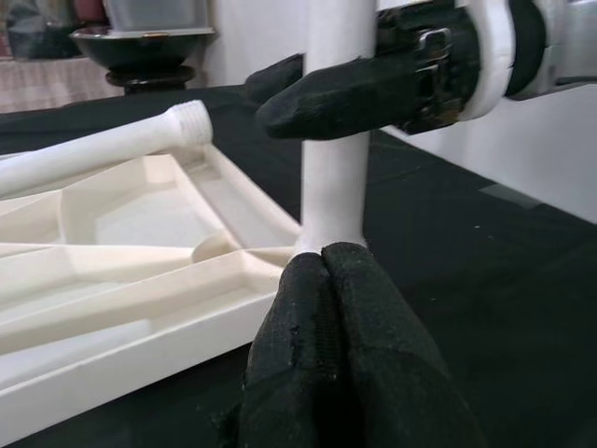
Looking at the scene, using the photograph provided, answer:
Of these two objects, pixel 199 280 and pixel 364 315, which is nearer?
pixel 364 315

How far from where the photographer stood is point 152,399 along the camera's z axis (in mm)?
204

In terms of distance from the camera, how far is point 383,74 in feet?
0.51

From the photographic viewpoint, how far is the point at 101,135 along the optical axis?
1.205 feet

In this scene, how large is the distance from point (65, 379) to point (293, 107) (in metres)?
0.16

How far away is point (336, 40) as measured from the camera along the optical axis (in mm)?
167

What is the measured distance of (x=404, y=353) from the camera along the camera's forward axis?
59 mm

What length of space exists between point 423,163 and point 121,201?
372 millimetres

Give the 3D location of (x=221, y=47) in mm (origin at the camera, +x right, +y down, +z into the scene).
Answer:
(-221, -477, 1026)

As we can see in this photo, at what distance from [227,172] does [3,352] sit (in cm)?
25.5

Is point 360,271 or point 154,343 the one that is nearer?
point 360,271

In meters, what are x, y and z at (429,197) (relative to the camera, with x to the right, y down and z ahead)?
(0.141, -0.030, 0.428)

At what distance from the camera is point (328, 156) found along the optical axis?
7.87 inches

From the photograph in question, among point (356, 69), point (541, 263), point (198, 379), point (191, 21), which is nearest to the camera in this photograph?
point (356, 69)

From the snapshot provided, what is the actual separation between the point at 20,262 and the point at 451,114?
280mm

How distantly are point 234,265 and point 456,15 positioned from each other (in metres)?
0.18

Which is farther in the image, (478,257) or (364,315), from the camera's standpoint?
(478,257)

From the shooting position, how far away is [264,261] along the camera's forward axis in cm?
23.9

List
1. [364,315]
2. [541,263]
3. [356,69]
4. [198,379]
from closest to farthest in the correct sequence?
[364,315] < [356,69] < [198,379] < [541,263]

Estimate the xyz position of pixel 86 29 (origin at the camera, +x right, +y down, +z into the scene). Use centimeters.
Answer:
(-58.9, -52.9, 102.9)

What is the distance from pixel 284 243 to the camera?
301mm

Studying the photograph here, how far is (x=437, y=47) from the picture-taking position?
0.518 feet
